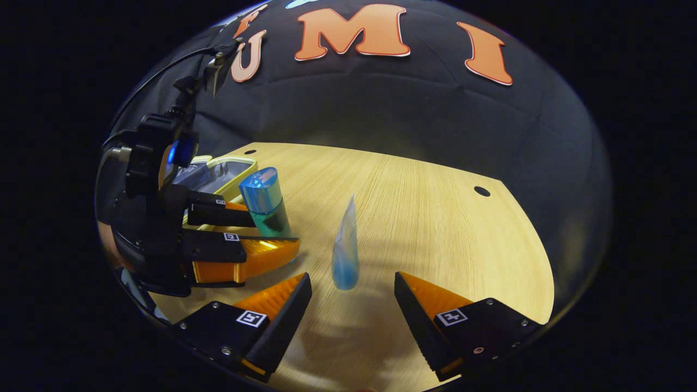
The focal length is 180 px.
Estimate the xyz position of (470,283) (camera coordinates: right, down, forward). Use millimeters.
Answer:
(186, 145, 196)

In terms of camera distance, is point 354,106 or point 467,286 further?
point 354,106

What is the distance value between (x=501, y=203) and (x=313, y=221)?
19.75 inches

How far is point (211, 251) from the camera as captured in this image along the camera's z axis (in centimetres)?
9.9

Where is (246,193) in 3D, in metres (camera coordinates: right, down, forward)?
(-0.097, -0.008, 0.144)

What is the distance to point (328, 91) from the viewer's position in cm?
46.3

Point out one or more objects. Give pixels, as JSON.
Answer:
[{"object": "tube", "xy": [345, 253]}]

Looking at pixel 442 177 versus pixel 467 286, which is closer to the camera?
pixel 467 286

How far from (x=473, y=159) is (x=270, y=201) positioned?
591 mm

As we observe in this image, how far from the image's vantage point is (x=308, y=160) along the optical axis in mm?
535

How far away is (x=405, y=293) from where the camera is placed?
117 millimetres

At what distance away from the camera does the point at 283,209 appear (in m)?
0.188

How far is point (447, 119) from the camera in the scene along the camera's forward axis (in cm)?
40.7

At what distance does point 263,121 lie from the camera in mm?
623

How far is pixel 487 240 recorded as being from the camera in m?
0.265

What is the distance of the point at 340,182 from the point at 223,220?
11.37 inches

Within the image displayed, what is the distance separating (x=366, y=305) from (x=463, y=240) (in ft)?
0.715

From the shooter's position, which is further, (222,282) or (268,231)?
(268,231)
